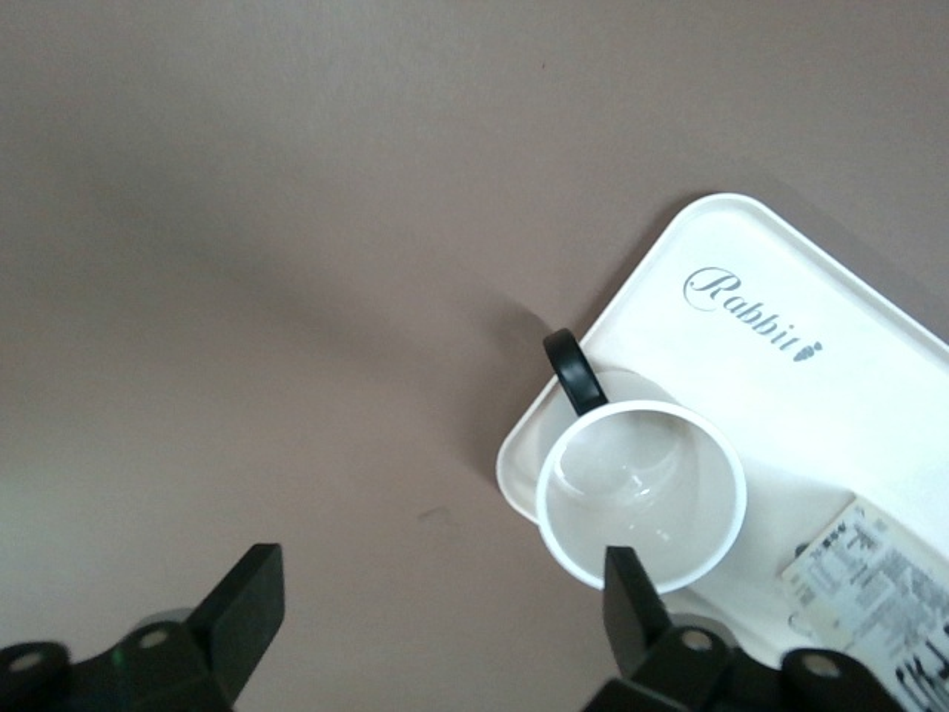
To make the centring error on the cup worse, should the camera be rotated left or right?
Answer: left
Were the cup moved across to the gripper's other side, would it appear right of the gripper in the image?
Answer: no
